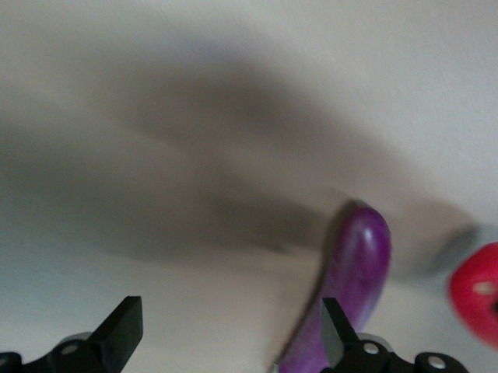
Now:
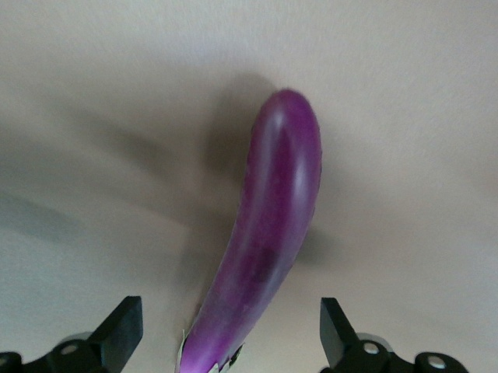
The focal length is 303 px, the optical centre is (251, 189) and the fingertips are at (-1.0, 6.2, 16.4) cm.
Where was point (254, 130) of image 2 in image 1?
[341, 228]
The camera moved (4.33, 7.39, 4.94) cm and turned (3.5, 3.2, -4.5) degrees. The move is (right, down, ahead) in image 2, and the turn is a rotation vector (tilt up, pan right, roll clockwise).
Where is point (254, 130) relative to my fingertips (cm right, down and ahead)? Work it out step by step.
Same point in image 1: (341, 228)
Lens distortion: small
Without the rotation = (341, 228) rotated by (-3.5, -3.2, 4.5) degrees = (320, 253)
Disparity in y = 253 - 130 = 123 px
Pixels from centre = 253 - 189 = 64 px
Depth = (focal length * move down - pixels from centre * move ahead) / disparity = (303 * 7.39 - 64 * 4.94) / 123 = (2239.17 - 316.16) / 123 = 1923.01 / 123 = 15.6 cm
Right of the camera = (x - centre x) * depth / focal length = (254 - 251) * 15.6 / 303 = 0.2 cm
Down from the camera = (y - centre y) * depth / focal length = (130 - 189) * 15.6 / 303 = -3.0 cm
From the fingertips = (right, down, depth) - fingertips = (0.2, -3.0, 15.6) - (-1.0, 6.2, 16.4) = (1.2, -9.2, -0.8) cm
Between the fingers? no
